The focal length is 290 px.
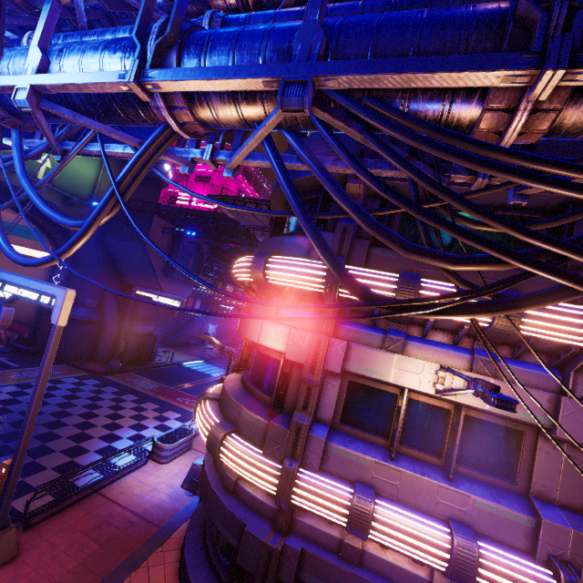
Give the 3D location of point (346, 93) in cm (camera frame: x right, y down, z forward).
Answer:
(73, -261, 384)

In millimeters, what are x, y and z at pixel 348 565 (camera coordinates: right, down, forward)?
(1241, 5968, 6355)

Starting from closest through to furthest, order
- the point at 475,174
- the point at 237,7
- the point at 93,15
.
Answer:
the point at 475,174, the point at 237,7, the point at 93,15

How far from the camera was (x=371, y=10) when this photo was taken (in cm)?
441

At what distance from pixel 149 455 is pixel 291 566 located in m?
10.1

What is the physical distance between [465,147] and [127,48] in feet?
17.7

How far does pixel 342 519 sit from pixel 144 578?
21.0 ft

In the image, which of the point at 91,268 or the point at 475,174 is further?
the point at 91,268

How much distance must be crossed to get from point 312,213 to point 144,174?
11.5 ft

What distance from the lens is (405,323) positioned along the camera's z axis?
6855 mm

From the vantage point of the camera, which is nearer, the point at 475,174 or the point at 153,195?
the point at 475,174

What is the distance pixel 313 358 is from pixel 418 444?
125 inches

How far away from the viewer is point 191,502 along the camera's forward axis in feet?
37.2

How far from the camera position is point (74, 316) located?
24.2 m

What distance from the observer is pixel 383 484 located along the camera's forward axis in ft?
20.6

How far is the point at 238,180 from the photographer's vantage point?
2258 inches

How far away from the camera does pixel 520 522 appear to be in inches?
218

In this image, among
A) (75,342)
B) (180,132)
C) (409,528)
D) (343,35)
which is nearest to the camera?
(343,35)

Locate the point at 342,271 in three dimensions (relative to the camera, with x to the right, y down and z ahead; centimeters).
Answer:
(70, -27, 395)

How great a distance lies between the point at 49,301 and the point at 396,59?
9.75 meters

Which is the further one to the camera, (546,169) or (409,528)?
(409,528)

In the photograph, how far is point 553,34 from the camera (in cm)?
283

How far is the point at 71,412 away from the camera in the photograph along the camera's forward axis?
16.4 m
